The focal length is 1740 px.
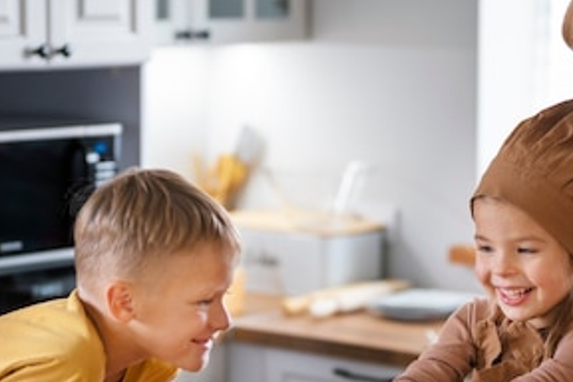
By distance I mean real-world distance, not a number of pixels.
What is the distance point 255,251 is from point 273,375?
1.78 ft

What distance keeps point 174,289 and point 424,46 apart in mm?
2406

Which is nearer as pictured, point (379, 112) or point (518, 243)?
point (518, 243)

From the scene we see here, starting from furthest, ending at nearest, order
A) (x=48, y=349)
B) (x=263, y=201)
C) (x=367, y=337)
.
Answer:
(x=263, y=201), (x=367, y=337), (x=48, y=349)

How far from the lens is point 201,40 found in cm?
456

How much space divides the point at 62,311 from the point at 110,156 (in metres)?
2.12

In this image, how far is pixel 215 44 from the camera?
460 centimetres

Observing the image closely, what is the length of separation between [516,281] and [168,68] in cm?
277

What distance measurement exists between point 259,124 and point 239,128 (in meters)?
0.07

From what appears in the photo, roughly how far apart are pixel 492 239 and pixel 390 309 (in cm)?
198

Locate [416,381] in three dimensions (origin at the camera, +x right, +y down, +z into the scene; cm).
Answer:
(18, 26, 238)

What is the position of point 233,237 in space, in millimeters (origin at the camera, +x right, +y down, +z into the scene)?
(-71, 63, 2353)

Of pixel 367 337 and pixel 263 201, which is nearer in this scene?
pixel 367 337

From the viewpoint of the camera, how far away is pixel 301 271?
4.64 m

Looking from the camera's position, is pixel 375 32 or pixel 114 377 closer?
pixel 114 377

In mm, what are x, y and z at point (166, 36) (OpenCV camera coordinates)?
(-308, -395, 4487)

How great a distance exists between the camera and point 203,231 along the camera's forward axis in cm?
231

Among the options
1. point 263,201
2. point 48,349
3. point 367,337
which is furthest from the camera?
point 263,201

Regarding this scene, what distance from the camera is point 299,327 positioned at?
4236 mm

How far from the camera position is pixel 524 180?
89.4 inches

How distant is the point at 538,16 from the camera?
4632 mm

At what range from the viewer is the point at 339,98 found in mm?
4810

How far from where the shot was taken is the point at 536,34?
463 centimetres
